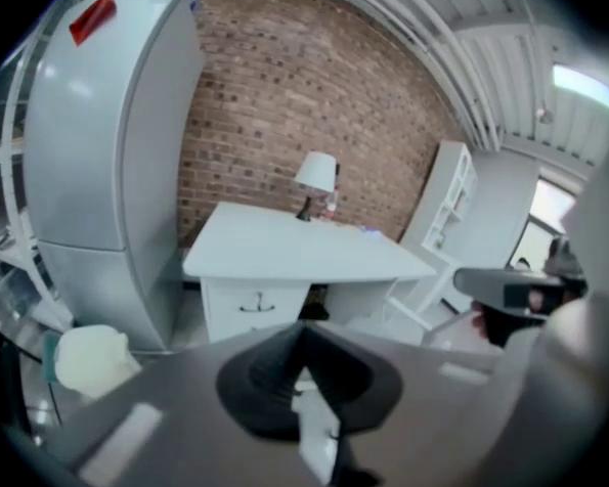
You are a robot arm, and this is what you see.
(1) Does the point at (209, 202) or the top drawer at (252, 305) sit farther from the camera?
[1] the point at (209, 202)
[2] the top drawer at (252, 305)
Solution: 1
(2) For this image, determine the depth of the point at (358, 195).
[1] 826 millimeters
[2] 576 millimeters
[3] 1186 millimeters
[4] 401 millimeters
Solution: 3
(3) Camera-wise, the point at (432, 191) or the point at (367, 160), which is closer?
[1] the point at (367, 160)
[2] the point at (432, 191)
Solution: 1
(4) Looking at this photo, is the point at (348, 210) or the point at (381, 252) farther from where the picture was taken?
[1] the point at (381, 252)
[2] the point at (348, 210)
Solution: 2
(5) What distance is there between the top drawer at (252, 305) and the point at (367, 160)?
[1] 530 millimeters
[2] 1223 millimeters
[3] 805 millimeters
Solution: 2
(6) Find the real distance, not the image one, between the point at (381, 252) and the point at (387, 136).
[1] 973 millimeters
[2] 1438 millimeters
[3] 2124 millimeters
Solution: 1
